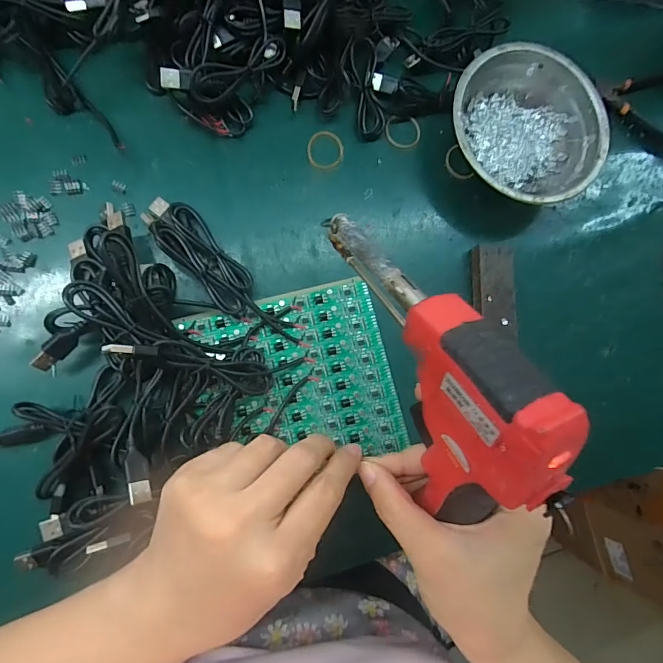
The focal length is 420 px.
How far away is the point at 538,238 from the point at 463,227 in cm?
6.7

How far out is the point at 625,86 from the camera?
1.214ft

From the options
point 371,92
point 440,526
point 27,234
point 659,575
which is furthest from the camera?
point 659,575

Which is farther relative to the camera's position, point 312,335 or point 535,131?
point 535,131

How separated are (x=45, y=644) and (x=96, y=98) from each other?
34.1 centimetres

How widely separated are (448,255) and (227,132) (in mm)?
199

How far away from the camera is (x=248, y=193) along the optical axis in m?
0.324

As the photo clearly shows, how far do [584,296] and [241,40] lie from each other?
13.40 inches

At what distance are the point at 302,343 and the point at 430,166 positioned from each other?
183 millimetres

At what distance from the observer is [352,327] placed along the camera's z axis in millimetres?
323

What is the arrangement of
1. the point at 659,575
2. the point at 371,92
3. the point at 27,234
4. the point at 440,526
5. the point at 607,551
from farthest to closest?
the point at 607,551
the point at 659,575
the point at 371,92
the point at 27,234
the point at 440,526

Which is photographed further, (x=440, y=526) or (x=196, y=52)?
(x=196, y=52)

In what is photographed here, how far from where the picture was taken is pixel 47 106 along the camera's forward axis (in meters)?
0.299

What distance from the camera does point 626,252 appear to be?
1.203ft

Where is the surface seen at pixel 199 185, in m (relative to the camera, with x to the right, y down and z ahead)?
(-0.101, -0.111, 0.318)

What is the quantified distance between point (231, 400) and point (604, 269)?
0.330 metres

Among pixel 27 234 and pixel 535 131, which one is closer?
pixel 27 234

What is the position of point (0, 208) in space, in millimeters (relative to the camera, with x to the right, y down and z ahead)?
(-233, -87, 294)

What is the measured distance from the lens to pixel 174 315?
30.5 cm

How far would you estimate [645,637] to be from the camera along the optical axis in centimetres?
111.6

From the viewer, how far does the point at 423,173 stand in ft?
1.141

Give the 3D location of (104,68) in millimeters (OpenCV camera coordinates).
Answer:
(-168, -195, 309)

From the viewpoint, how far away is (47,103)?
29.7 centimetres
